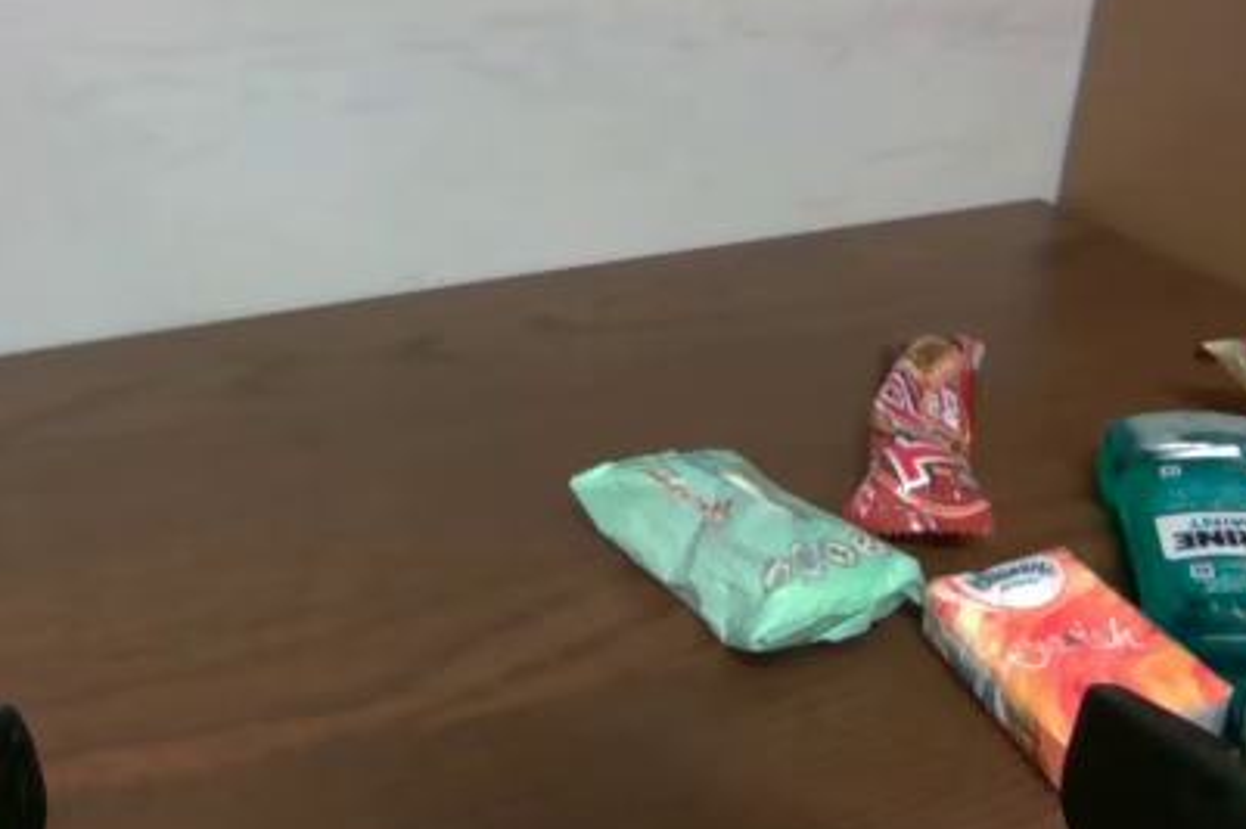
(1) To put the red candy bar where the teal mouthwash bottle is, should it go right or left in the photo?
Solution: right
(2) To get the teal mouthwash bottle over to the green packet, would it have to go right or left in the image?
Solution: left
